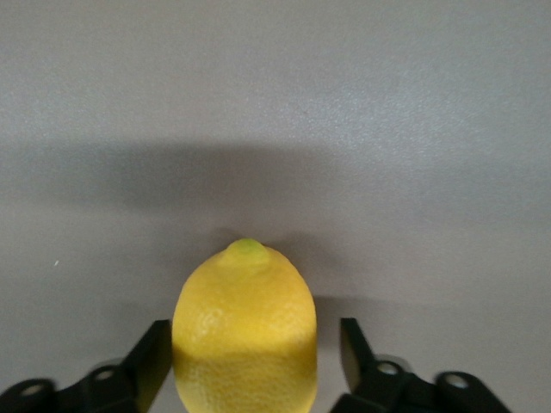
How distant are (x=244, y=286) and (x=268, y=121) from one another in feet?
0.24

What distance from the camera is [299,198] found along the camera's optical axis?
15.7cm

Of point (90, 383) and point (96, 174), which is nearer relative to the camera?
point (90, 383)

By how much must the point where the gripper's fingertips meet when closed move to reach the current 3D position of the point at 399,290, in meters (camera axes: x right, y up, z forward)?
(0.071, 0.019, 0.000)

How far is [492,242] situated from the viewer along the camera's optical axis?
158mm

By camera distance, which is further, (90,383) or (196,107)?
(196,107)

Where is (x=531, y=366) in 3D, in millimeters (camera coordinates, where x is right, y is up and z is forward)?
(130, -81, 169)

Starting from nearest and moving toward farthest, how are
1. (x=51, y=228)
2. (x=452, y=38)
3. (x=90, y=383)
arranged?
(x=90, y=383) → (x=452, y=38) → (x=51, y=228)

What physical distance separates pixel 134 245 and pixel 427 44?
164 mm

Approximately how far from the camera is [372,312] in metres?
0.17

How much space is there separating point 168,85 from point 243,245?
80 millimetres

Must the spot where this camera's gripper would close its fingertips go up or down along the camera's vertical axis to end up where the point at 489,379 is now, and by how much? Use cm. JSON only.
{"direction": "down", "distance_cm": 2.9}

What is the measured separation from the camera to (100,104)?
0.501ft

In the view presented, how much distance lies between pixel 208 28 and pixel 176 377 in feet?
0.48

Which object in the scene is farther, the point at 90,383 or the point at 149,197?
the point at 149,197

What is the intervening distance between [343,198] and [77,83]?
0.438 feet

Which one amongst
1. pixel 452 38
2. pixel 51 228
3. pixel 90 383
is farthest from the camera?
pixel 51 228

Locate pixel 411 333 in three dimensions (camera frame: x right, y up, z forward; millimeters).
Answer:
(68, -64, 168)

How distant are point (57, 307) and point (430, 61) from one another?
218 millimetres

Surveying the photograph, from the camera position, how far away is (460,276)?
0.16 metres

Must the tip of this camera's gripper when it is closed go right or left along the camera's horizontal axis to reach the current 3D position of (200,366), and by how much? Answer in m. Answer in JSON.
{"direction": "left", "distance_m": 0.018}

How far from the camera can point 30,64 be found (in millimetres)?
151

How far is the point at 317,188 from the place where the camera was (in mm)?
156

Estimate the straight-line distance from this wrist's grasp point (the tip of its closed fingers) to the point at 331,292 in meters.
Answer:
0.04

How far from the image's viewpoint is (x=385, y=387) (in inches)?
3.90

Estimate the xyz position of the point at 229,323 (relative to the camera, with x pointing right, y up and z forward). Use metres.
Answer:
(-0.018, -0.042, 0.122)

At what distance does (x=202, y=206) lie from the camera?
160 millimetres
